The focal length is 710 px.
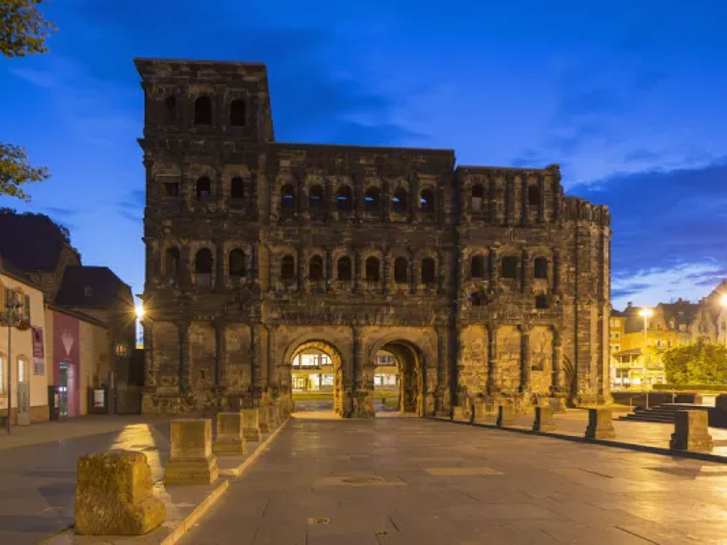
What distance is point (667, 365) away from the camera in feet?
217

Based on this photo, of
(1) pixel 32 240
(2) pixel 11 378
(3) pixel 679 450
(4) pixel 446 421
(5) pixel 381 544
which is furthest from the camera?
(1) pixel 32 240

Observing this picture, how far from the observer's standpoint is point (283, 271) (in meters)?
48.3

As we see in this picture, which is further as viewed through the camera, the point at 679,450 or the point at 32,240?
the point at 32,240

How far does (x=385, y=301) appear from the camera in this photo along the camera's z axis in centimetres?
4575

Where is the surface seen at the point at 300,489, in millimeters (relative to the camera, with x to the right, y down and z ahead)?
(-1171, 4060, 13233)

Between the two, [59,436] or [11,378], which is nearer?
[59,436]

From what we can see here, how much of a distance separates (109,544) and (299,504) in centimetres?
422

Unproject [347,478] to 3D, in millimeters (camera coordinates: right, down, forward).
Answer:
(-343, 4325, 14844)

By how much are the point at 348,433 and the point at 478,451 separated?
10.2 m

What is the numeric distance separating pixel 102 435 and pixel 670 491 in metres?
20.9

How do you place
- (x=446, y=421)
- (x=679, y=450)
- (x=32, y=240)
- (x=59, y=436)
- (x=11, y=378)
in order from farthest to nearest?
1. (x=32, y=240)
2. (x=446, y=421)
3. (x=11, y=378)
4. (x=59, y=436)
5. (x=679, y=450)

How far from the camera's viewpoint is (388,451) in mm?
21173

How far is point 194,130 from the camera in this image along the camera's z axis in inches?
1775

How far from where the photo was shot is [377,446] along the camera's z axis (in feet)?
76.4

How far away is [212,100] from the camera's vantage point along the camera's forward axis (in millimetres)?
45459

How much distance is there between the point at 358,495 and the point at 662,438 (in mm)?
15461

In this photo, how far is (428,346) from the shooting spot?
4641 centimetres

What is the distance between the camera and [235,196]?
45.7m

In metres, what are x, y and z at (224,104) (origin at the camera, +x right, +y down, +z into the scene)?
(-8.93, -10.81, 45.49)

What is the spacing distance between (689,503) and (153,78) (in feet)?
137

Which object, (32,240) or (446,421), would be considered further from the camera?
(32,240)

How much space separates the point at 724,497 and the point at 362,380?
33.9 m
